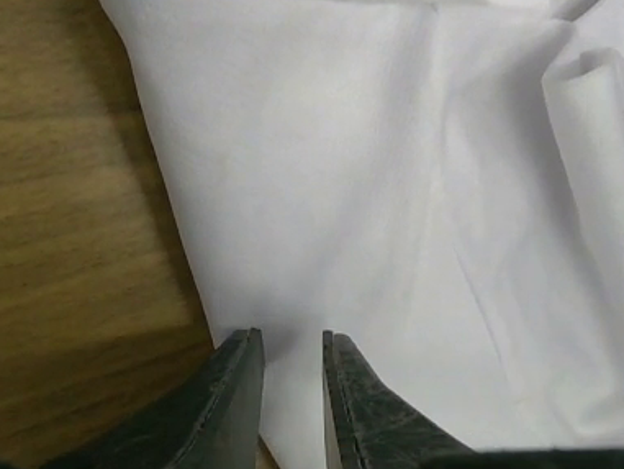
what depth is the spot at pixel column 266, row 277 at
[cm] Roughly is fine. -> 15 cm
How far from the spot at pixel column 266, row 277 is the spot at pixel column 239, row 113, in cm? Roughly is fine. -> 4 cm
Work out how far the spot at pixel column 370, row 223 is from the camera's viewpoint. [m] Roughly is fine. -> 0.17 m
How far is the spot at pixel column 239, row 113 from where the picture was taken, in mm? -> 144 mm
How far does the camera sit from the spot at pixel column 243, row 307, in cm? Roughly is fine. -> 15 cm
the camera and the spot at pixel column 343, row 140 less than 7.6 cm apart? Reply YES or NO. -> NO
